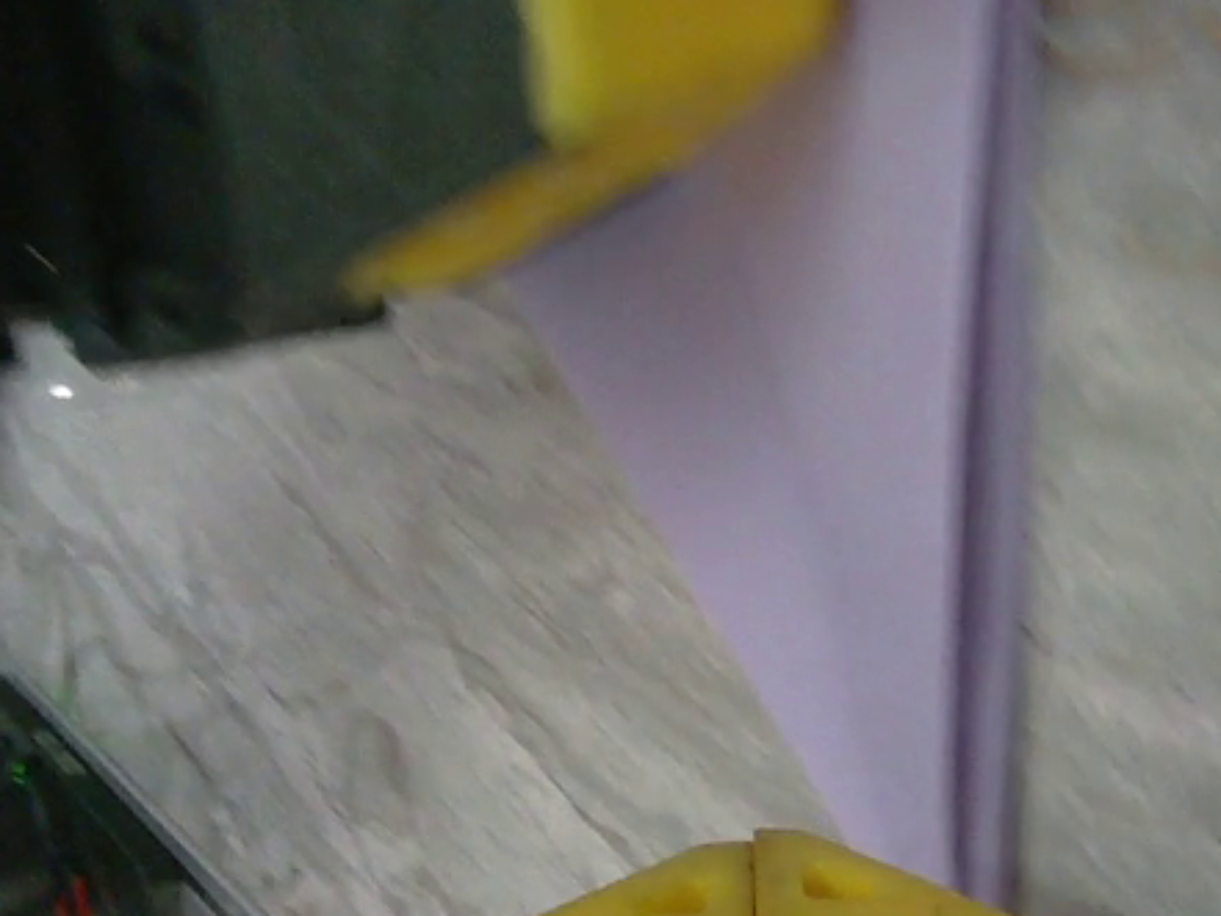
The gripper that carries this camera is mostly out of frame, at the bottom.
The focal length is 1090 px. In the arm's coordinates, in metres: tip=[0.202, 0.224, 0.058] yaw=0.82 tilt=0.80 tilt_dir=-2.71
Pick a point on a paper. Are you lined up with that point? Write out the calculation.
Paper: at (823, 372)
Spot straight below the gripper: (1025, 731)
Error right in the image ~ -0.028 m
Error up in the image ~ 0.041 m
Image right, in the arm's axes = (cos(yaw), sin(yaw)) = (cos(0.82), sin(0.82)) = (0.682, 0.731)
Image up, in the arm's axes = (-sin(yaw), cos(yaw)) = (-0.731, 0.682)
Move = error right * image right + error up * image up = -0.028 * (0.682, 0.731) + 0.041 * (-0.731, 0.682) = (-0.049, 0.007) m
New position = tip + move = (0.202, 0.224) + (-0.049, 0.007) = (0.153, 0.231) m
Distance to move = sqrt((-0.049)**2 + 0.007**2) = 0.049 m
Lined up (within 0.02 m)? 0.049 >= 0.02, so no
